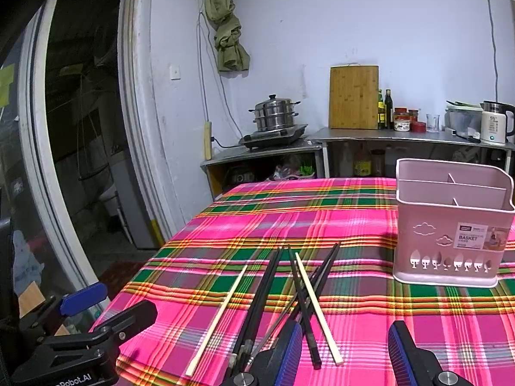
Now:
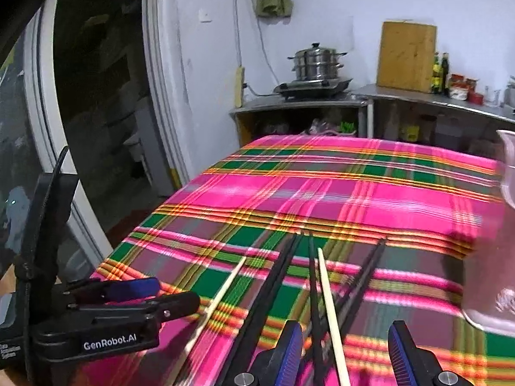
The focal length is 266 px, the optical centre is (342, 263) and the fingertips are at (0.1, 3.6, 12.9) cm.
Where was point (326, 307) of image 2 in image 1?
[305, 283]
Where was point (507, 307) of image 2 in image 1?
[419, 265]
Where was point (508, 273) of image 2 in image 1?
[410, 241]
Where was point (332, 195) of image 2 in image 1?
[301, 222]
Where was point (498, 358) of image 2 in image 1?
[419, 297]
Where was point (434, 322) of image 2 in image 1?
[373, 283]
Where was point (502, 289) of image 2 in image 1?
[411, 253]
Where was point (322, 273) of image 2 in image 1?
[300, 266]
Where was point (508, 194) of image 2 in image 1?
[397, 196]
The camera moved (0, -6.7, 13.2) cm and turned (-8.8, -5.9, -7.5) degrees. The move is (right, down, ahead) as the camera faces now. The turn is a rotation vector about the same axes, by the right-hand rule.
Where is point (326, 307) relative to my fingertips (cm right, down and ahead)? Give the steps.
Same point in image 1: (305, 283)
Lens distortion: small
With the camera's turn undone = (305, 283) rotated by (8.8, 5.9, 7.5) degrees = (333, 239)
Parallax in y = 239 - 307 = -68 px
Pixels from centre = 239 - 263 = -24 px
Depth = (focal length * move down - pixels from centre * move ahead) / parallax = (266 * (-6.7) - (-24) * 13.2) / (-68) = (-1782.2 - (-316.8)) / (-68) = -1465.4 / (-68) = 21.6 cm
Right of the camera = (x - centre x) * depth / focal length = (326 - 342) * 21.6 / 266 = -1.3 cm
Down from the camera = (y - centre y) * depth / focal length = (307 - 263) * 21.6 / 266 = 3.6 cm
From the fingertips = (right, down, depth) - fingertips = (-1.3, 3.6, 21.6) - (0.1, 3.6, 12.9) = (-1.4, 0.0, 8.7) cm
Between the fingers? no
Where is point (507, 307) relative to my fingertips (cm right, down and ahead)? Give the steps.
Same point in image 1: (419, 265)
Lens distortion: too large to triangulate
Depth ≈ 18.0 cm
Right of the camera ≈ 13.0 cm
Down from the camera ≈ 3.5 cm
From the fingertips = (right, down, depth) - fingertips = (13.0, 3.5, 18.0) - (0.1, 3.6, 12.9) = (12.9, -0.1, 5.1) cm
Between the fingers? no
